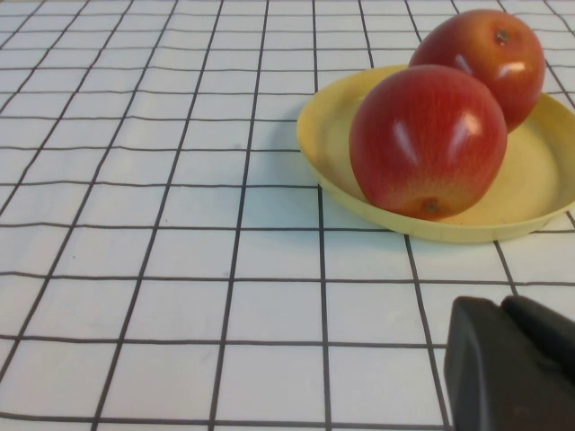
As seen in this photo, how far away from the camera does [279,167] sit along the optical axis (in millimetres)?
355

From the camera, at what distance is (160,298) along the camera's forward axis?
27.5cm

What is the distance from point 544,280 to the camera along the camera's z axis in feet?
0.914

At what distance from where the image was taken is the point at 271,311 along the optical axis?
267mm

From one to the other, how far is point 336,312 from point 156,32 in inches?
14.42

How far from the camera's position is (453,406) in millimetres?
107

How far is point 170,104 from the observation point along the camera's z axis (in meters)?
0.416

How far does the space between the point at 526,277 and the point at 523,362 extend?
215mm

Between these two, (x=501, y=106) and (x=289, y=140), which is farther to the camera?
(x=289, y=140)

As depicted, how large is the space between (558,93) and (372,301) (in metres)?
0.258

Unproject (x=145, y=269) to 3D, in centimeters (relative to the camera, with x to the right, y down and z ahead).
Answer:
(-7.3, 2.5, 28.9)

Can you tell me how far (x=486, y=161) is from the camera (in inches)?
10.63

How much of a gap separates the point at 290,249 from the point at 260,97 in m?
0.169

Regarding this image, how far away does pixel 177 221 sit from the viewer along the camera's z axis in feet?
1.042

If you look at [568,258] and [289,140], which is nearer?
[568,258]

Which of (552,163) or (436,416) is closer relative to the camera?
(436,416)

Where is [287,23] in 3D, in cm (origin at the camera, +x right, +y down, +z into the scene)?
(0.3, -19.3, 52.7)
